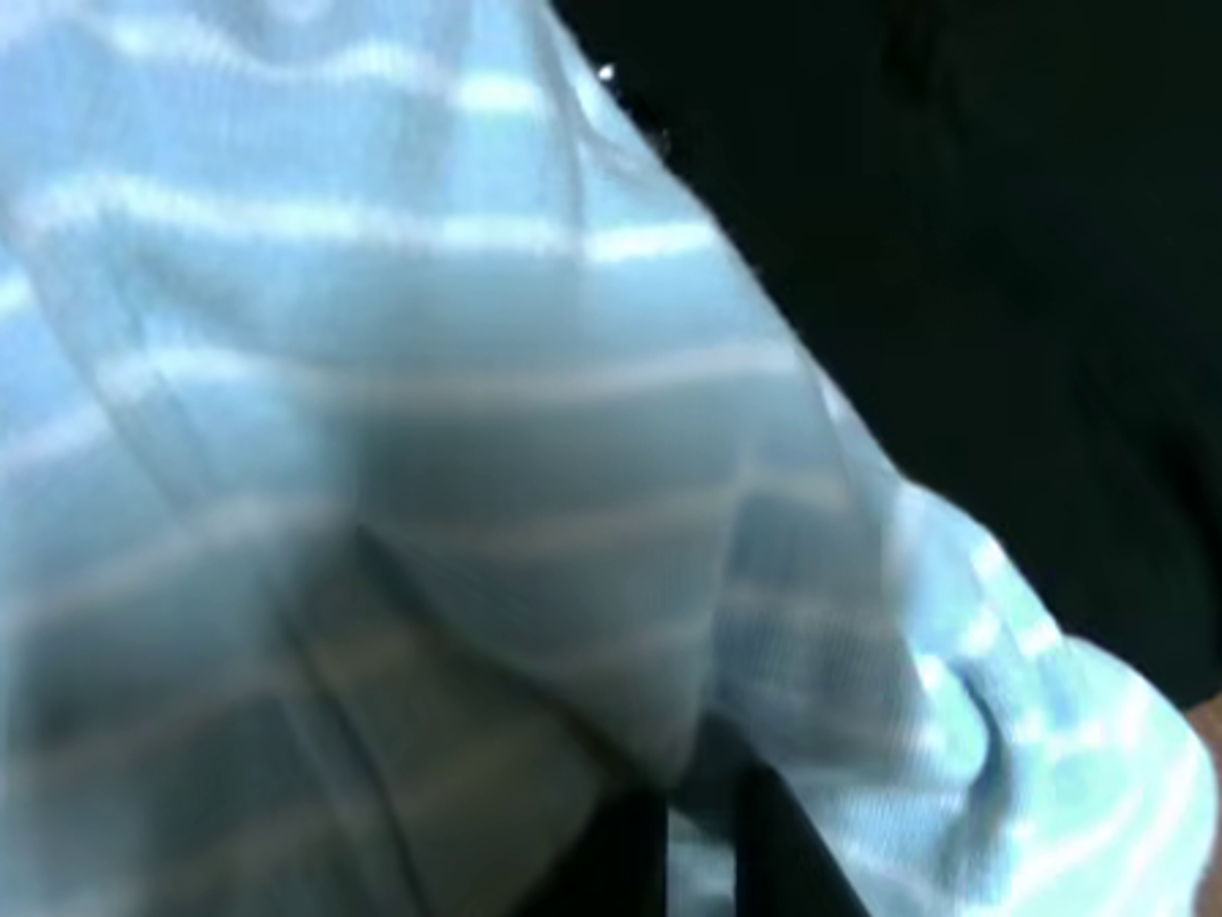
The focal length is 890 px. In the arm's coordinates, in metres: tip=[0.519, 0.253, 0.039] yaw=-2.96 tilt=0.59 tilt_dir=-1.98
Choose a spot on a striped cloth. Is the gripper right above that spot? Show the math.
Striped cloth: at (369, 489)
Spot straight below the gripper: (697, 803)
Offset right in the image: about -0.033 m
Offset up in the image: about 0.034 m
Image right, in the arm's axes = (cos(yaw), sin(yaw)) = (cos(-2.96), sin(-2.96)) = (-0.984, -0.181)
Image up, in the arm's axes = (-sin(yaw), cos(yaw)) = (0.181, -0.984)
Move = offset right * image right + offset up * image up = -0.033 * (-0.984, -0.181) + 0.034 * (0.181, -0.984) = (0.039, -0.027) m
New position = tip + move = (0.519, 0.253) + (0.039, -0.027) = (0.558, 0.226) m
Length of the move = sqrt(0.039^2 + (-0.027)^2) = 0.047 m
Lined up (within 0.02 m)? 0.047 >= 0.02, so no
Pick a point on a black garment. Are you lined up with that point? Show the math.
Black garment: at (1157, 244)
Spot straight below the gripper: (697, 803)
Offset right in the image: about 0.062 m
Offset up in the image: about 0.068 m
Image right, in the arm's axes = (cos(yaw), sin(yaw)) = (cos(-2.96), sin(-2.96)) = (-0.984, -0.181)
Image up, in the arm's axes = (-sin(yaw), cos(yaw)) = (0.181, -0.984)
Move = offset right * image right + offset up * image up = 0.062 * (-0.984, -0.181) + 0.068 * (0.181, -0.984) = (-0.049, -0.078) m
New position = tip + move = (0.519, 0.253) + (-0.049, -0.078) = (0.470, 0.175) m
Length of the move = sqrt((-0.049)^2 + (-0.078)^2) = 0.092 m
Lined up (within 0.02 m)? 0.092 >= 0.02, so no
